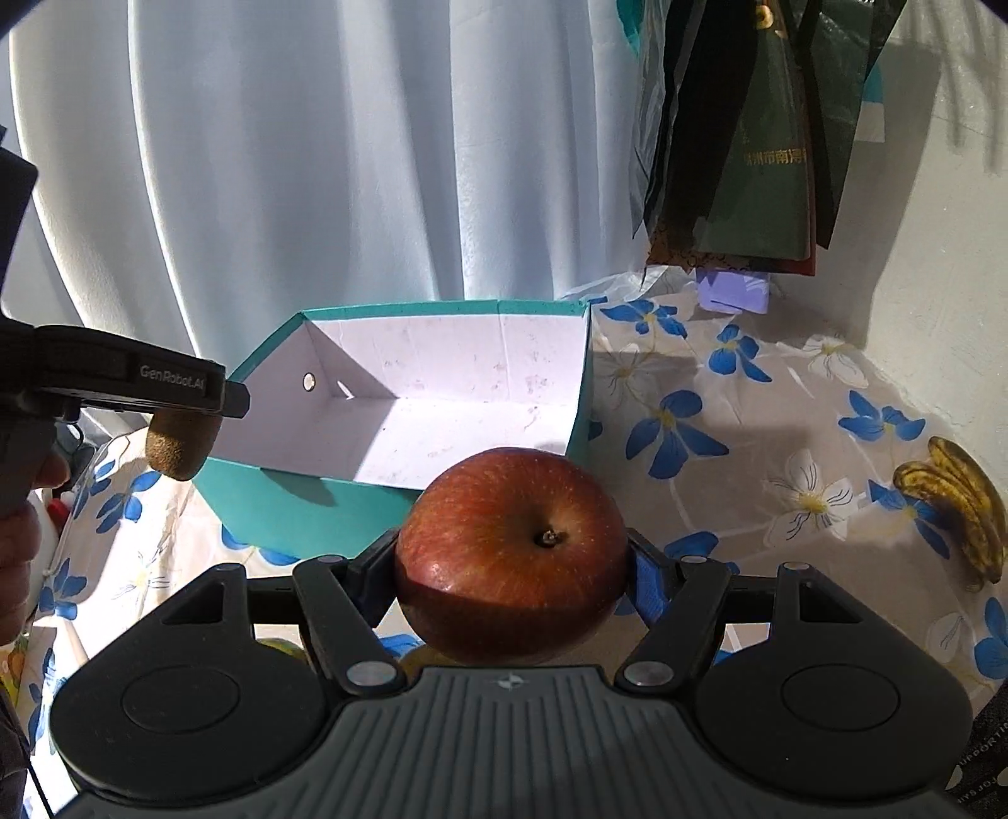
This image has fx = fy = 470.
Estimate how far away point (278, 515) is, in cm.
28.4
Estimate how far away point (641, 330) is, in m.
0.528
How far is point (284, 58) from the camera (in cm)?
32.3
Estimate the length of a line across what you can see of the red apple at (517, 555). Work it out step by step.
Actual size ≈ 5.7 cm
Edges: (394, 559), (626, 552)
Size in the image = √((626 − 394)² + (559 − 552)²) = 232 px
